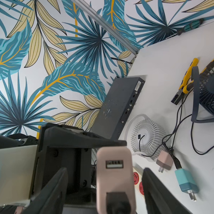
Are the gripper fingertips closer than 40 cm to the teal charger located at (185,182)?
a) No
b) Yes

b)

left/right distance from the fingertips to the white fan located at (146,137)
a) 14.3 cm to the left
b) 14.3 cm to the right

b)

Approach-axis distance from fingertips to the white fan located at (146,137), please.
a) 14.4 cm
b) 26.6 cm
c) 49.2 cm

b)

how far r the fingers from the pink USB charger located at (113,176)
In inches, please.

0.7 in.

